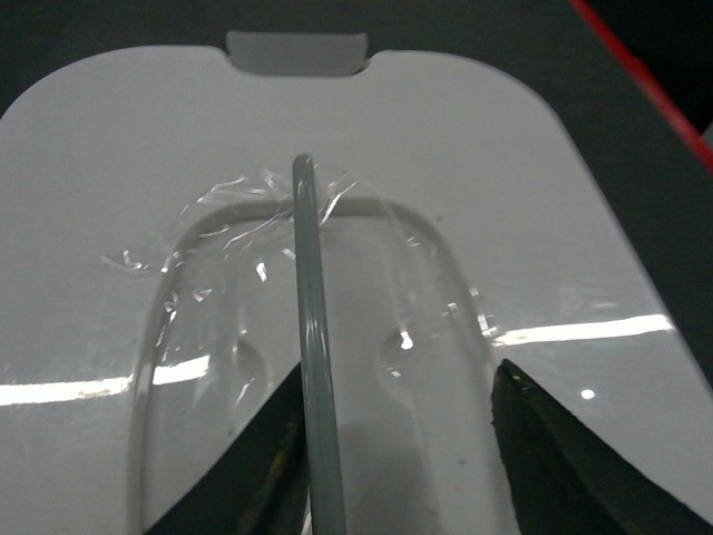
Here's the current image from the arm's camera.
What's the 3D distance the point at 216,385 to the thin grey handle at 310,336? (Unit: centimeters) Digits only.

5.0

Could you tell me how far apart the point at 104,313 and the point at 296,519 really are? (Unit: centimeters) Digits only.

8.4

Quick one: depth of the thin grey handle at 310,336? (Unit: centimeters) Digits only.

7.9

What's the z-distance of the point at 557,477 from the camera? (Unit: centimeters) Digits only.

7.2

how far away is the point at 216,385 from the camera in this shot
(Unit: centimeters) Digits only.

11.7

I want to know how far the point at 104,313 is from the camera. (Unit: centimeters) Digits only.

12.3

